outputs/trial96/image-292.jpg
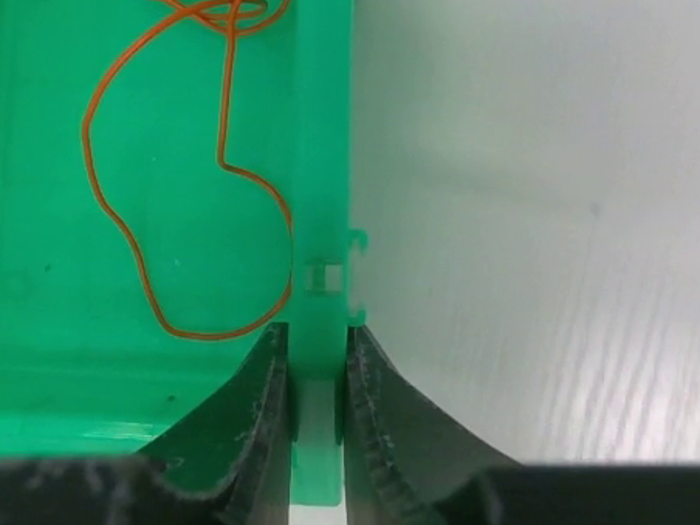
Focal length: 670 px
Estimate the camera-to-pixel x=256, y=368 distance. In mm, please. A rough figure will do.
113 millimeters

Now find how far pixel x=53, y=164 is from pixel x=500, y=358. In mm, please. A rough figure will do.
147 millimeters

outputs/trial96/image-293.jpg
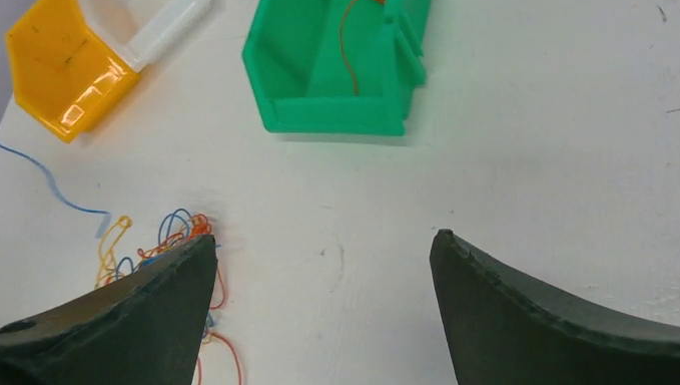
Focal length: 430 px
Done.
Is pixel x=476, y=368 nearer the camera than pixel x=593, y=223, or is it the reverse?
pixel x=476, y=368

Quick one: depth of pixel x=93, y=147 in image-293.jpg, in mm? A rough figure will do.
510 millimeters

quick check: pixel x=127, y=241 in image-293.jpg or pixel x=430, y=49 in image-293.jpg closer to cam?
pixel x=430, y=49 in image-293.jpg

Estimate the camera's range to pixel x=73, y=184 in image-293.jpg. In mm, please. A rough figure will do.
505 millimeters

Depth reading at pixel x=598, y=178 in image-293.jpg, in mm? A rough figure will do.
269 millimeters

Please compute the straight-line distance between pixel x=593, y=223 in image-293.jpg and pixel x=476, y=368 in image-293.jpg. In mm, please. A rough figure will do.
196 millimeters

